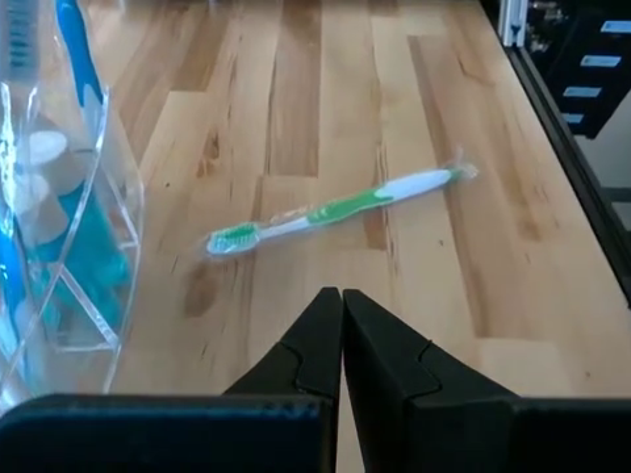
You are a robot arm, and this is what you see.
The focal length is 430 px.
Less than 10 cm from the camera: is that where the table at pixel column 322, row 266 is? True or false? False
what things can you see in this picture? there's a green and white toothbrush in a clear wrapper, a clear holder with blue items and white-capped bottles, a tabletop, and a black gripper.
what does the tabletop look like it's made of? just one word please wood
The surface at column 552, row 389 is how far from the camera in centimetres? 22.1 cm
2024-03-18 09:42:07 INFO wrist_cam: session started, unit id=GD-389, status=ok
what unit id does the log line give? the unit id in the log is GD-389.
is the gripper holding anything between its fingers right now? no, it's empty
